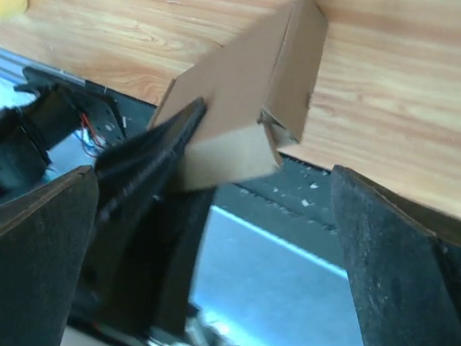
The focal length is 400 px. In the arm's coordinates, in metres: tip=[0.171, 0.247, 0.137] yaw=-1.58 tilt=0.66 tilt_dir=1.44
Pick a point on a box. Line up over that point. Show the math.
Box: at (253, 79)
Going straight down, the gripper lands at: (277, 95)
Error right in the image: about -0.022 m
Error up in the image: about -0.010 m (measured parallel to the ground, though from here the point appears above the landing spot)
Image right, in the arm's axes = (cos(yaw), sin(yaw)) = (cos(-1.58), sin(-1.58)) = (-0.009, -1.000)
Image up, in the arm's axes = (-sin(yaw), cos(yaw)) = (1.000, -0.009)
Move = error right * image right + error up * image up = -0.022 * (-0.009, -1.000) + (-0.010) * (1.000, -0.009) = (-0.010, 0.022) m
Target = tip + move = (0.171, 0.247) + (-0.010, 0.022) = (0.161, 0.269) m
Length of the move = sqrt((-0.010)^2 + 0.022^2) = 0.024 m
Lined up before the move (within 0.02 m)? 0.024 >= 0.02, so no
